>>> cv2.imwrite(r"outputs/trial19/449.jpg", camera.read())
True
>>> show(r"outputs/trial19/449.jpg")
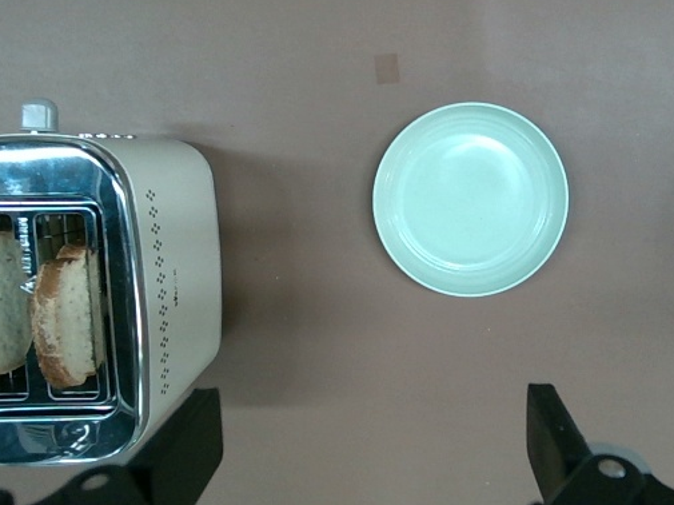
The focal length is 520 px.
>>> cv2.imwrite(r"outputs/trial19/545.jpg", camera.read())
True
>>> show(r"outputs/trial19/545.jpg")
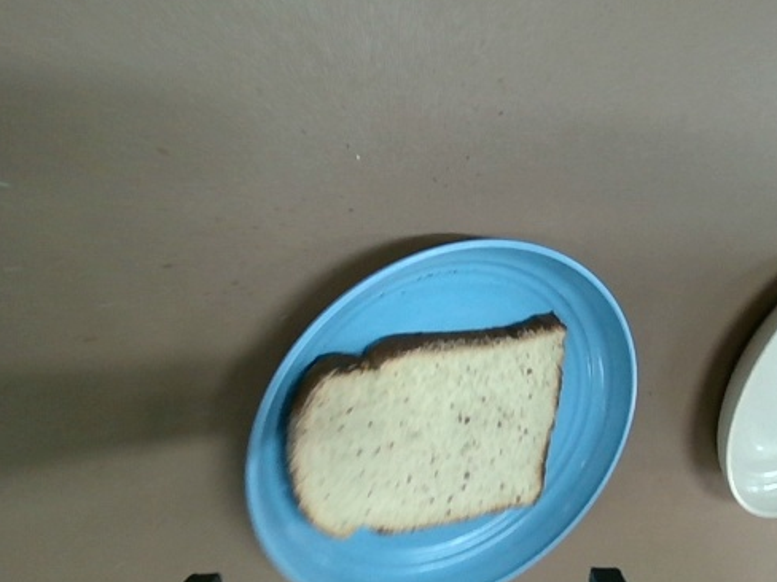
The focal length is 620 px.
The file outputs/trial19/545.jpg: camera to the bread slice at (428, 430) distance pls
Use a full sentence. In camera coordinates, the bread slice at (428, 430) has a depth of 11.2 inches.
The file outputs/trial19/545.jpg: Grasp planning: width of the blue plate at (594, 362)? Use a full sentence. The blue plate at (594, 362) measures 7.7 inches across.
